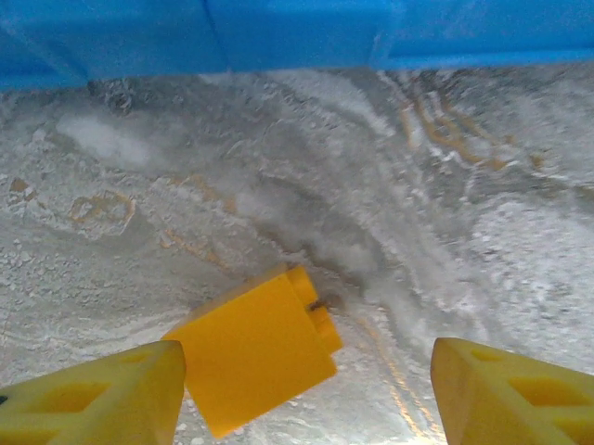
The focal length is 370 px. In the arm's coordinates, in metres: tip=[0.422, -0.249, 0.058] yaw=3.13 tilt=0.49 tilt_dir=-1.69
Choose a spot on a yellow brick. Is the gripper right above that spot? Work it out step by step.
Yellow brick: at (255, 357)
Going straight down, the gripper lands at: (305, 353)
Offset right in the picture ~ -0.013 m
Offset up in the picture ~ -0.001 m
Picture right, in the arm's axes = (cos(yaw), sin(yaw)) = (cos(3.13), sin(3.13)) = (-1.000, 0.012)
Picture up, in the arm's axes = (-sin(yaw), cos(yaw)) = (-0.012, -1.000)
Move = offset right * picture right + offset up * picture up = -0.013 * (-1.000, 0.012) + (-0.001) * (-0.012, -1.000) = (0.013, 0.001) m
Target = tip + move = (0.422, -0.249) + (0.013, 0.001) = (0.435, -0.248) m
Length of the move = sqrt(0.013**2 + 0.001**2) = 0.013 m
Lined up (within 0.02 m)? 0.013 < 0.02, so yes
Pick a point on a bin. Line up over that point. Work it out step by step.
Bin: at (278, 32)
Going straight down, the gripper lands at: (305, 353)
Offset right in the picture ~ -0.007 m
Offset up in the picture ~ 0.080 m
Picture right, in the arm's axes = (cos(yaw), sin(yaw)) = (cos(3.13), sin(3.13)) = (-1.000, 0.012)
Picture up, in the arm's axes = (-sin(yaw), cos(yaw)) = (-0.012, -1.000)
Move = offset right * picture right + offset up * picture up = -0.007 * (-1.000, 0.012) + 0.080 * (-0.012, -1.000) = (0.006, -0.080) m
Target = tip + move = (0.422, -0.249) + (0.006, -0.080) = (0.428, -0.329) m
Length of the move = sqrt(0.006**2 + (-0.080)**2) = 0.080 m
Lined up to begin with (within 0.02 m)? 0.080 >= 0.02, so no
